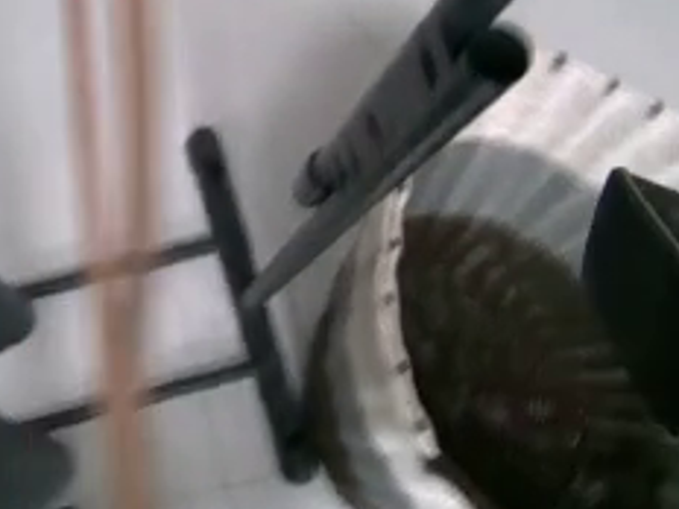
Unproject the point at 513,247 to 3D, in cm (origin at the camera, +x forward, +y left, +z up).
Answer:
(102.9, -17.5, 0.8)

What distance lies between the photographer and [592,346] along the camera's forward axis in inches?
40.83

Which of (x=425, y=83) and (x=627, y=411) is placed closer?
(x=425, y=83)

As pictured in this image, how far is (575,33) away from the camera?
125.5 cm

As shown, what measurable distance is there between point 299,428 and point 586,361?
1.014ft

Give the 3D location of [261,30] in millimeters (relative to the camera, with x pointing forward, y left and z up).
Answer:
(1158, 97, 275)

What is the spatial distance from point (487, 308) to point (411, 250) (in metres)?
0.109

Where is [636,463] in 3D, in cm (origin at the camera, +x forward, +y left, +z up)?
(103.3, -29.5, -21.3)

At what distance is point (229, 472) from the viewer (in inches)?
41.59

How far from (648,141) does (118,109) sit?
1.951 ft

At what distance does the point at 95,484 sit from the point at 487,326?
459mm

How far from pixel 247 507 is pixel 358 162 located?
2.063 feet

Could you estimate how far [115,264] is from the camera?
1.056 metres

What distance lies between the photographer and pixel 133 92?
1101 millimetres

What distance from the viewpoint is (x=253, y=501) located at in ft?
3.471

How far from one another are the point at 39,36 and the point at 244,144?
0.277 m

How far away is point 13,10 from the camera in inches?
42.23

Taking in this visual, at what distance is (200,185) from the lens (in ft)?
3.612

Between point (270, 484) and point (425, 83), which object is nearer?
point (425, 83)

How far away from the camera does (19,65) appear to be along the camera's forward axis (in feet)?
3.495
